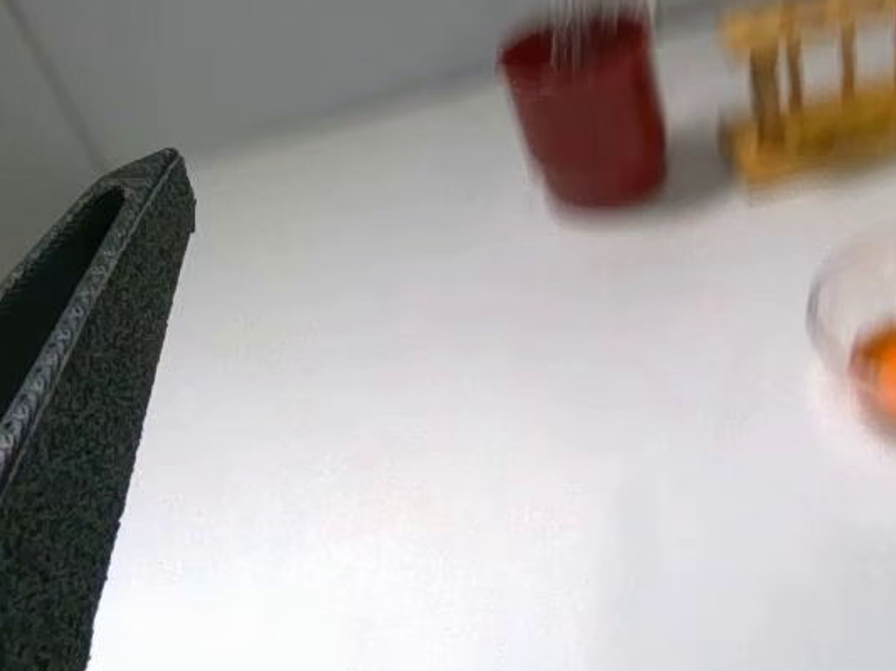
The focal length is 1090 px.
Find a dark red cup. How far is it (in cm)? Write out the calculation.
Pixel: (575, 61)
Opposite edges: (570, 18), (598, 207)
Size in pixels = sqrt((598 - 570)^2 + (207 - 18)^2) = 191 px
Real size: about 10.5 cm
Distance from the camera = focal length * real size / size in pixels = 1090 * 10.5 / 191 = 59.9 cm
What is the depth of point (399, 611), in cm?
39.7
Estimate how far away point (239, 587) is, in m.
0.430
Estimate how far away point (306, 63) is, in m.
0.748
